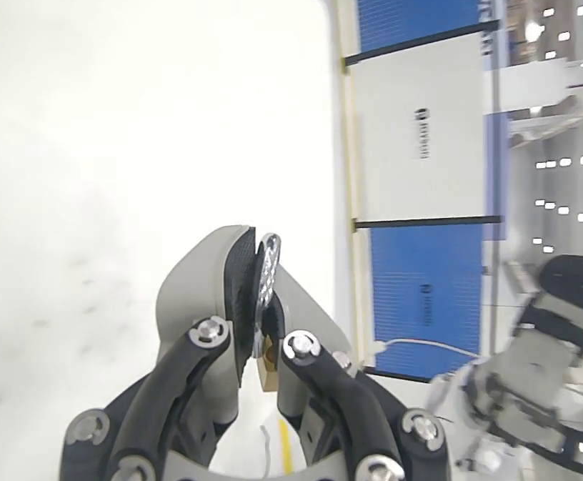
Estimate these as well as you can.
Prompt: Which is at a greater distance from the camera, pixel (561, 304) or pixel (441, 105)?
Response: pixel (441, 105)

Prompt: Is pixel (393, 258) or pixel (429, 479) the nearer one?
Response: pixel (429, 479)

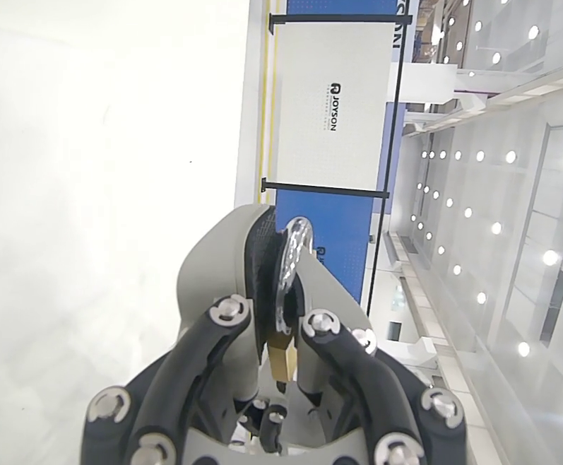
Prompt: Which is at a greater distance from the camera, pixel (258, 45) or pixel (537, 99)?
Response: pixel (537, 99)

Prompt: Is pixel (154, 300) or pixel (21, 198) the nearer one?
Response: pixel (21, 198)

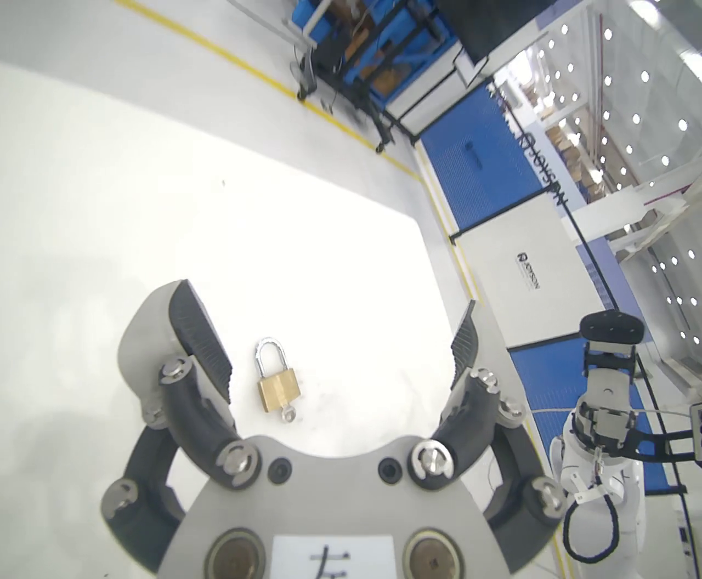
Prompt: Which is at a greater distance from the camera, pixel (561, 505) or pixel (181, 15)?
Response: pixel (181, 15)

Prompt: Is pixel (294, 408) or pixel (216, 75) the nearer one?
Response: pixel (294, 408)

